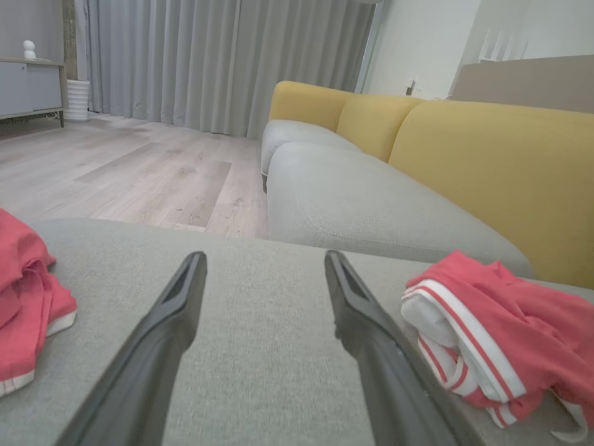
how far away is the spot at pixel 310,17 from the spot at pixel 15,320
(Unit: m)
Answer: That's roughly 3.80m.
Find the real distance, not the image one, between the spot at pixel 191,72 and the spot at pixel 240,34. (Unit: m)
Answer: Roughly 0.66m.
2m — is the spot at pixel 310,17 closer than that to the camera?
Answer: no
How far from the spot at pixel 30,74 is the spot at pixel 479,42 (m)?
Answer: My estimate is 2.81m.
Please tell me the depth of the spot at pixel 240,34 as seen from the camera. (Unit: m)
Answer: It's 3.22m away.
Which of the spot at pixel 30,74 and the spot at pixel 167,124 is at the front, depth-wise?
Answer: That's the spot at pixel 30,74.
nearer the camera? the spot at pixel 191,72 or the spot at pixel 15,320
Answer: The spot at pixel 15,320 is nearer.
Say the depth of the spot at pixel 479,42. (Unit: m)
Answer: Around 1.71m.
